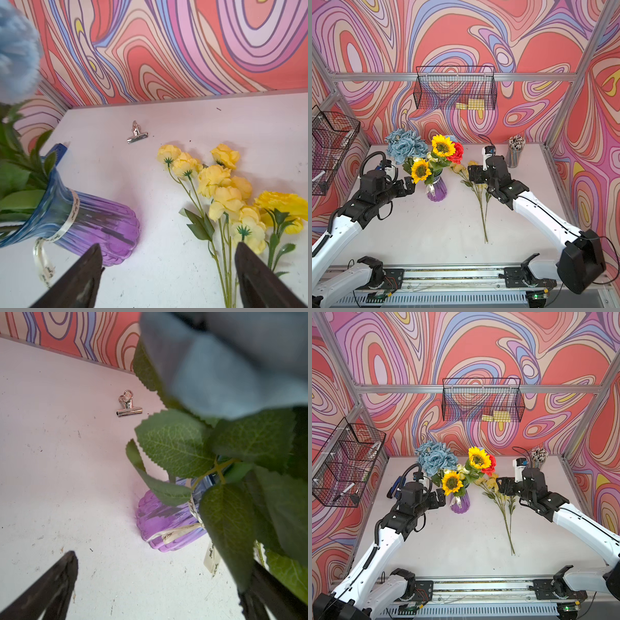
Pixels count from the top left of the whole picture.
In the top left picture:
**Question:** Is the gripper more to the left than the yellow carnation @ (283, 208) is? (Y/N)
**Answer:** Y.

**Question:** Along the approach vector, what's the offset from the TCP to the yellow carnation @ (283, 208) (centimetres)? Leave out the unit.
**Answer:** 13.3

